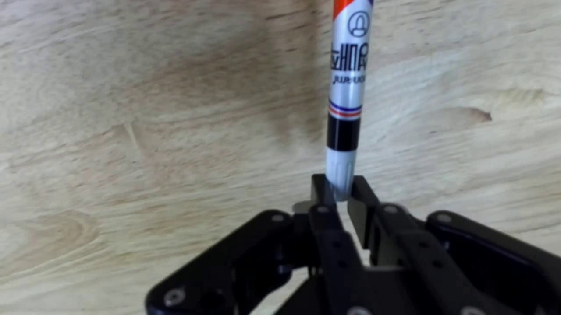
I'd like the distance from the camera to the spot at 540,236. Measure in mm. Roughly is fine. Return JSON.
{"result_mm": 251}
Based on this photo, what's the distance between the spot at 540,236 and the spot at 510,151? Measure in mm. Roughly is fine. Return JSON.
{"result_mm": 89}
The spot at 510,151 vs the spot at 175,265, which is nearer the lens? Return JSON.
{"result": "spot at 510,151"}
